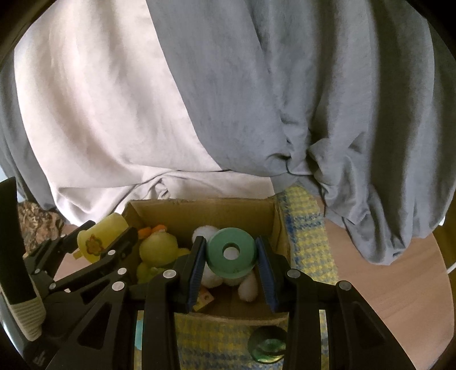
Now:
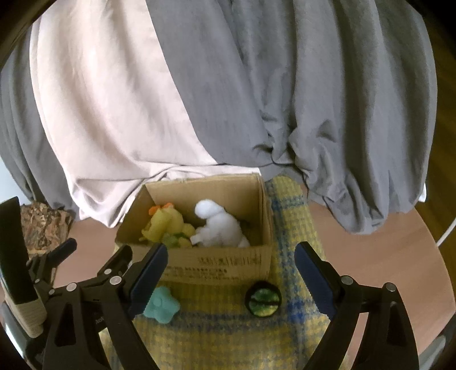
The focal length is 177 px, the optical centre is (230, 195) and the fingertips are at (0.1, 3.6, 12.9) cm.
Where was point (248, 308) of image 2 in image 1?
[251, 354]
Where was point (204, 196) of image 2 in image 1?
[204, 220]
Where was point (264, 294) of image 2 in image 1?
[271, 344]
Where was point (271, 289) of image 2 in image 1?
[280, 338]
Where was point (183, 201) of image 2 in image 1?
[178, 223]
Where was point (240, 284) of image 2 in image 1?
[243, 325]
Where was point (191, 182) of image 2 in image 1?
[188, 204]
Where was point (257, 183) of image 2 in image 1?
[272, 211]
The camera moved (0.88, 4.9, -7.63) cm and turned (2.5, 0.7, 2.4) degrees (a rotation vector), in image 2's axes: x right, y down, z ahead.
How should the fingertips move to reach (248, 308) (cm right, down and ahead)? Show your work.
Match in image 1: (251, 354)
Lens distortion: too large to triangulate
Depth by eye ≈ 23.3 cm
Right of the camera ≈ 2.8 cm
Down from the camera ≈ 17.6 cm
From the fingertips = (right, down, depth) − fingertips = (2.8, 17.6, 23.3) − (0.1, 3.6, 12.9) = (2.7, 14.0, 10.4) cm
Would closing now pinch that exact spot? no
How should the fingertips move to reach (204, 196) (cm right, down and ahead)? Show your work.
Match in image 1: (204, 220)
Lens distortion: small
With the camera's turn undone = (204, 220) rotated by (-2.5, -0.7, -2.4) degrees = (203, 229)
Disparity in y = 229 − 196 = 33 px
Pixels from centre = 229 − 195 = 34 px
Depth = (focal length × move down − pixels from centre × move ahead) ÷ disparity = (177 × 4.9 − 34 × (-7.63)) ÷ 33 = (867.3 − (-259.42)) ÷ 33 = 1126.72 ÷ 33 = 34.1 cm
Right of the camera = (x − centre x) × depth ÷ focal length = (204 − 230) × 34.1 ÷ 177 = -5.0 cm
Down from the camera = (y − centre y) × depth ÷ focal length = (196 − 195) × 34.1 ÷ 177 = 0.2 cm
From the fingertips = (right, down, depth) − fingertips = (-5.0, 0.2, 34.1) − (0.1, 3.6, 12.9) = (-5.1, -3.4, 21.2) cm
Would closing now pinch that exact spot? no
